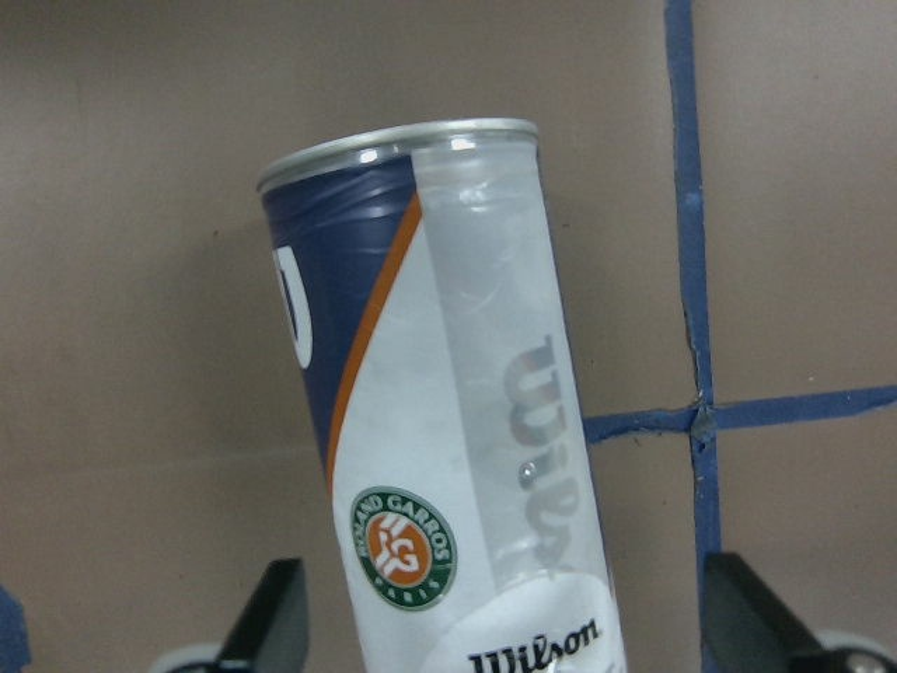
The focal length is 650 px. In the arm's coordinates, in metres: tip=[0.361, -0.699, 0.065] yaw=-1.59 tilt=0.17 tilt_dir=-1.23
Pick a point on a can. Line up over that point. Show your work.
Can: at (415, 262)
Going straight down, the gripper lands at: (500, 575)
Gap right in the image: about -0.020 m
Gap up in the image: about 0.077 m
Image right, in the arm's axes = (cos(yaw), sin(yaw)) = (cos(-1.59), sin(-1.59)) = (-0.019, -1.000)
Image up, in the arm's axes = (-sin(yaw), cos(yaw)) = (1.000, -0.019)
Move = gap right * image right + gap up * image up = -0.020 * (-0.019, -1.000) + 0.077 * (1.000, -0.019) = (0.077, 0.019) m
Target = tip + move = (0.361, -0.699) + (0.077, 0.019) = (0.438, -0.680) m
Distance to move = sqrt(0.077^2 + 0.019^2) = 0.079 m
Lined up before the move (within 0.02 m)? 0.079 >= 0.02, so no
